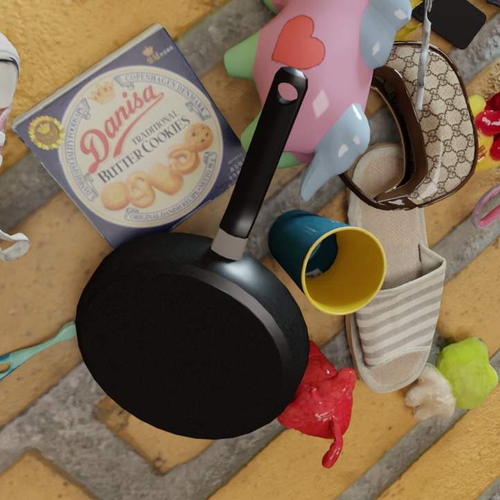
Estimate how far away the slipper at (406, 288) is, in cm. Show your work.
Edge pixels: (397, 144), (394, 391)
Real size parallel to the image plane ≈ 25.8 cm
Size in pixels = √((397 − 394)² + (391 − 144)²) = 247 px
Focal length ≈ 640 px
Distance = focal length × real size ÷ size in pixels = 640 × 25.8 ÷ 247 = 66.9 cm
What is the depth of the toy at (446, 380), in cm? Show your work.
Edge pixels: (405, 403), (494, 369)
Real size parallel to the image plane ≈ 11.2 cm
Size in pixels = √((494 − 405)² + (403 − 369)²) = 95 px
Distance = focal length × real size ÷ size in pixels = 640 × 11.2 ÷ 95 = 75.5 cm
